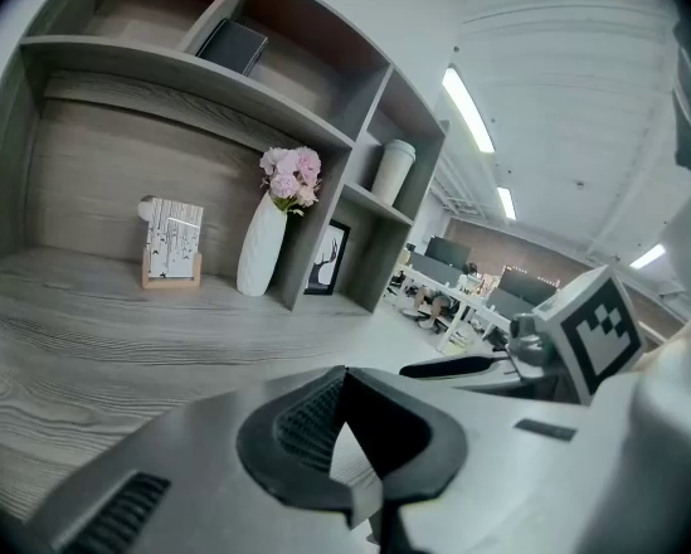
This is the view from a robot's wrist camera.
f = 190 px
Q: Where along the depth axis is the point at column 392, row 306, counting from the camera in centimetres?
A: 335
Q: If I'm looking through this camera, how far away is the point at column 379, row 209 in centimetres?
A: 45
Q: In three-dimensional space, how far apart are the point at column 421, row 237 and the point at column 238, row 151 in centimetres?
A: 484
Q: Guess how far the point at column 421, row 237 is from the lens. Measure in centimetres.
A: 458
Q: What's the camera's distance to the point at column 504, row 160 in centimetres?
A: 212
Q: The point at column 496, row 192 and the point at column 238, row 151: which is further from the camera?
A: point at column 496, row 192
